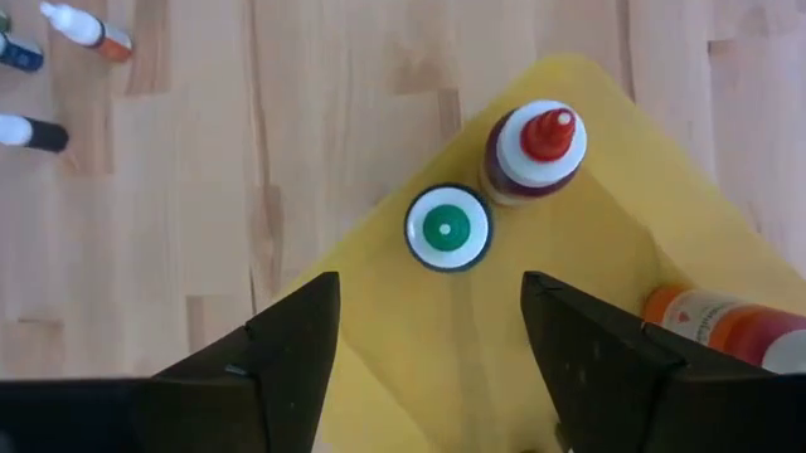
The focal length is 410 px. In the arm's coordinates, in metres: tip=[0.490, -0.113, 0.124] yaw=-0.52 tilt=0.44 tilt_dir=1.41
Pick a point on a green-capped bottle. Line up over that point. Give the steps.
Green-capped bottle: at (447, 229)
Spot straight below the gripper: (447, 283)
Gap right in the image ≈ 0.000 m
Gap up in the image ≈ 0.018 m
Image right, in the arm's axes = (cos(yaw), sin(yaw)) = (cos(-0.52), sin(-0.52)) = (0.868, -0.497)
Image up, in the arm's axes = (-sin(yaw), cos(yaw)) = (0.497, 0.868)
Move = gap right × image right + gap up × image up = 0.000 × (0.868, -0.497) + 0.018 × (0.497, 0.868) = (0.009, 0.016) m
Target = tip + move = (0.490, -0.113) + (0.009, 0.016) = (0.499, -0.097) m
Length of the move = √(0.009² + 0.016²) = 0.018 m
Already lined up (within 0.02 m)? 0.018 < 0.02, so yes
